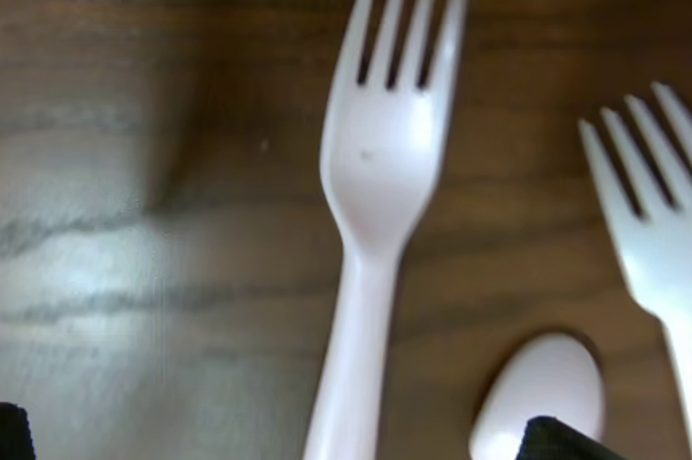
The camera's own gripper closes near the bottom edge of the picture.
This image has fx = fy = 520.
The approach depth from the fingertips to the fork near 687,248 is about 0.04 metres.
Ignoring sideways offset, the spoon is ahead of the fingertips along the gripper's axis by 0.04 metres.
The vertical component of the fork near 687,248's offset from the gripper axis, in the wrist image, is 0.02 metres up.
